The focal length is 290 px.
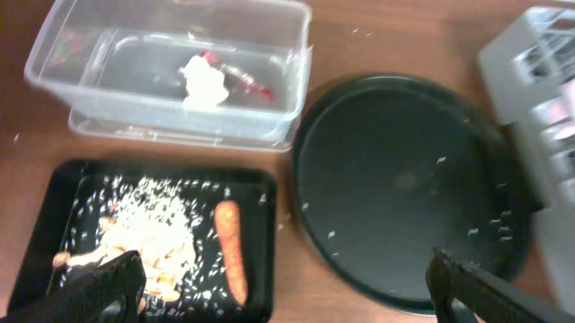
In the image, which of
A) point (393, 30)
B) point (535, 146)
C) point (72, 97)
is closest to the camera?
point (72, 97)

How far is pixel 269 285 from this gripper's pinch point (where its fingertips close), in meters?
0.284

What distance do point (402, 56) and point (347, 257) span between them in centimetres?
37.7

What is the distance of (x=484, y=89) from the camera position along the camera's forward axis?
531 mm

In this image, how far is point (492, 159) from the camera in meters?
0.469

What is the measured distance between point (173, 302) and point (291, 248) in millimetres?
154

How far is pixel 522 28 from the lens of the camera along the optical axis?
18.51 inches

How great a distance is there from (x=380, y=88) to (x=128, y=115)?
1.265 ft

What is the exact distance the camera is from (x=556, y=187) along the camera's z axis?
0.408 metres

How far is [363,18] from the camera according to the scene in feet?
1.828

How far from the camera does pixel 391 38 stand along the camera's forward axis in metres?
0.548

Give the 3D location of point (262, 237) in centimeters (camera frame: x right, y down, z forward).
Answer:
(-3.3, 9.9, 38.1)

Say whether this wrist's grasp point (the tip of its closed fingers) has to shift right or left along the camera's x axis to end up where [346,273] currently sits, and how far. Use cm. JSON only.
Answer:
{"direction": "right", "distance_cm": 7.6}

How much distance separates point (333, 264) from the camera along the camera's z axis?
372 millimetres

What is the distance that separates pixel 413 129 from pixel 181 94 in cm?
37.0

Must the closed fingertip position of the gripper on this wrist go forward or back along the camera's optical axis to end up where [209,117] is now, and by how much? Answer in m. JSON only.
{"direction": "forward", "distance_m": 0.264}

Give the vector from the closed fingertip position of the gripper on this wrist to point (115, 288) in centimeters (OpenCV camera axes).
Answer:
(-4.7, 0.1, -1.5)

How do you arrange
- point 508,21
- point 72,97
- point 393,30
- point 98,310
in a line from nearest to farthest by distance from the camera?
1. point 98,310
2. point 72,97
3. point 393,30
4. point 508,21

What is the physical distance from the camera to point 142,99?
328 millimetres

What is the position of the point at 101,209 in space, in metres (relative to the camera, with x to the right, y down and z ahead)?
(-0.237, 0.060, 0.367)

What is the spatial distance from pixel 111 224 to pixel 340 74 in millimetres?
410

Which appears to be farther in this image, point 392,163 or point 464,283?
point 392,163

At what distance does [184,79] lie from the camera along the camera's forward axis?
1.487 ft

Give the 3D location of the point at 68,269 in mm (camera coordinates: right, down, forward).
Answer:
(-256, 126, 337)

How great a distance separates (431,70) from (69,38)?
575mm

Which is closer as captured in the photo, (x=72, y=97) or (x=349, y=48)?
(x=72, y=97)

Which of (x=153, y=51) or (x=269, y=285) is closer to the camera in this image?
(x=269, y=285)
